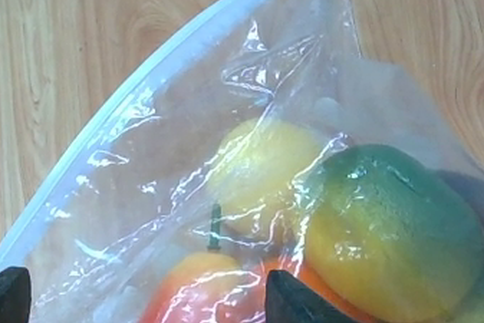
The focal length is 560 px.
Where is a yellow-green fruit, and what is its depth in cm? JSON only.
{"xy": [395, 239], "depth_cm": 19.5}
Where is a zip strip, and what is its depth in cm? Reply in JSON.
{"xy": [236, 5], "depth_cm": 26.8}
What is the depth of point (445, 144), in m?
0.311
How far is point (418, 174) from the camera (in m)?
0.209
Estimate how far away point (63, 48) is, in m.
0.389
